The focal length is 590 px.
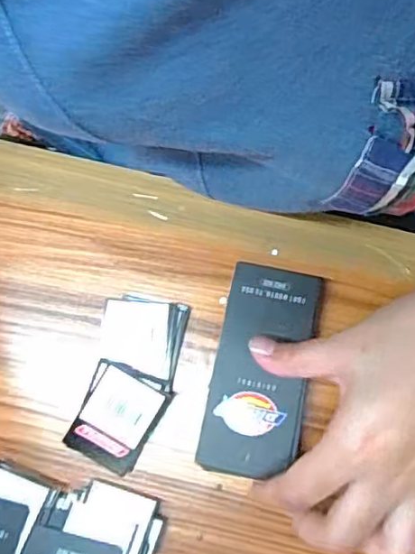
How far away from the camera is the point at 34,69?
0.213m

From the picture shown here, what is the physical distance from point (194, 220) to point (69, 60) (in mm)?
165

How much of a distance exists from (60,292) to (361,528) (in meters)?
0.202

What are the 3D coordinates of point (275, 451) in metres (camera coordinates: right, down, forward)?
(0.037, 0.090, 0.327)

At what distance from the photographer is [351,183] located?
218 millimetres

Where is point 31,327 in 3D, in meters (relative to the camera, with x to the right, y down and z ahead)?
(-0.102, 0.027, 0.365)

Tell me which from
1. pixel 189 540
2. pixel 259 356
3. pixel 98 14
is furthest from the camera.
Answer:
pixel 189 540

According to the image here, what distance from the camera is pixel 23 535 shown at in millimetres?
326

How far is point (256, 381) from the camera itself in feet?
1.094

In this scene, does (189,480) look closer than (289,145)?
No

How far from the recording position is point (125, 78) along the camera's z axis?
0.682ft

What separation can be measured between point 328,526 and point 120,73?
0.697 feet

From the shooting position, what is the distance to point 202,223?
359 mm

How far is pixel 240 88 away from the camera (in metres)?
0.200

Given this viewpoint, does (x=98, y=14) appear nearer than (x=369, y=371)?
Yes

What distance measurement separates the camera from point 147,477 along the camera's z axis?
1.118 feet

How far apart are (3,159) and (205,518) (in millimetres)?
241

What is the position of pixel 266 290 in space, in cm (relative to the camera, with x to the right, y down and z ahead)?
(3.4, 0.7, 33.8)

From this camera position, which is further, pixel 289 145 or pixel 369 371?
pixel 369 371

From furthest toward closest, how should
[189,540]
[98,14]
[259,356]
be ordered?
[189,540] → [259,356] → [98,14]

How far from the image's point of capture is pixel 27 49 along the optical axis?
20.7 centimetres

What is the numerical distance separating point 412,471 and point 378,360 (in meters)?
0.046

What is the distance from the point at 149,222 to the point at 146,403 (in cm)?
10.4
